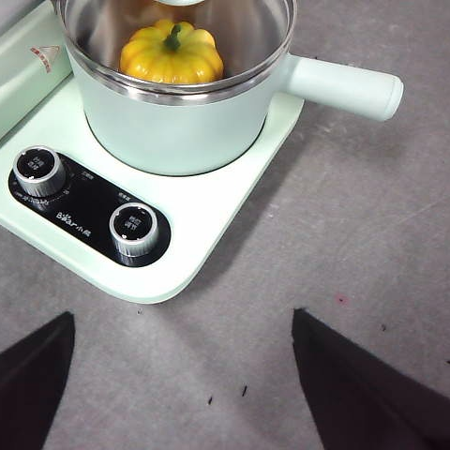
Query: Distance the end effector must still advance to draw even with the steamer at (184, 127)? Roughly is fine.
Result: 18 cm
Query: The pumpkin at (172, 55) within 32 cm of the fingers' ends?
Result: yes
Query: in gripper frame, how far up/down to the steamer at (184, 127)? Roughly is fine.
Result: 3 cm up
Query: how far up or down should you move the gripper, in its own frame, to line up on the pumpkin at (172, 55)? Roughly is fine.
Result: 7 cm up
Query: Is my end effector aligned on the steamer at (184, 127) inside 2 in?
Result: yes
